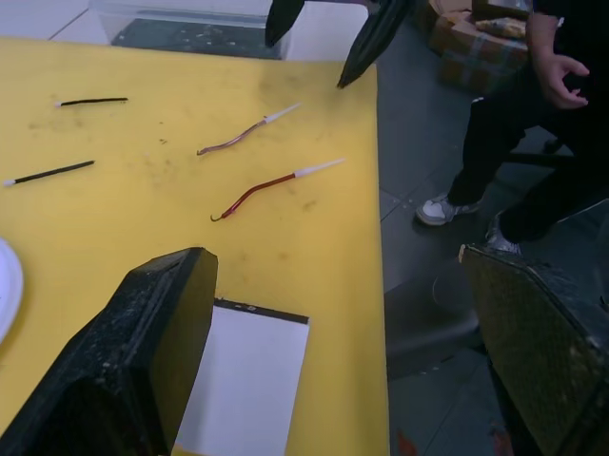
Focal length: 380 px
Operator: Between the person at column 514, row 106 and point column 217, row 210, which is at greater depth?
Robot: The person at column 514, row 106 is more distant.
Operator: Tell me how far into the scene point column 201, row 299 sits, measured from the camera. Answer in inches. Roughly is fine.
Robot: That's 3 inches.
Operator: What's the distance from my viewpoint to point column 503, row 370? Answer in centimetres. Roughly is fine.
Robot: Somewhere near 8 centimetres.
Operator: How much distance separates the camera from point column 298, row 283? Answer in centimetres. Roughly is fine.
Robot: Roughly 20 centimetres.
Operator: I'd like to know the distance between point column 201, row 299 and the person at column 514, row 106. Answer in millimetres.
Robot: 1017 millimetres
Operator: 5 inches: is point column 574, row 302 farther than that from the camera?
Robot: No.
